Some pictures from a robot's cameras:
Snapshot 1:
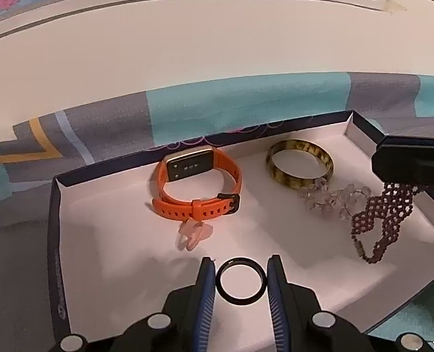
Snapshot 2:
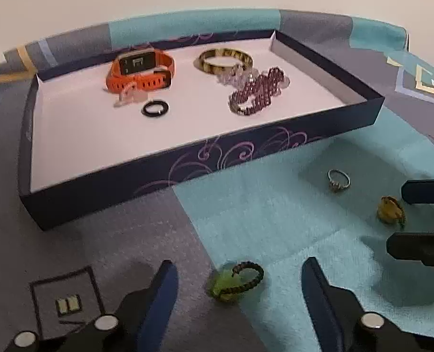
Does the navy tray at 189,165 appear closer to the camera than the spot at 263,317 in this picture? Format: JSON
{"value": false}

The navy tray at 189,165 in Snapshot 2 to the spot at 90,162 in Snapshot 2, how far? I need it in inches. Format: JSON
{"value_in": 3.0}

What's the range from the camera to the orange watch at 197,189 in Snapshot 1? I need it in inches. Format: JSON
{"value_in": 9.3}

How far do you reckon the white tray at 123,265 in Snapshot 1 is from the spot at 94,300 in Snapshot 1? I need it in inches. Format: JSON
{"value_in": 1.3}

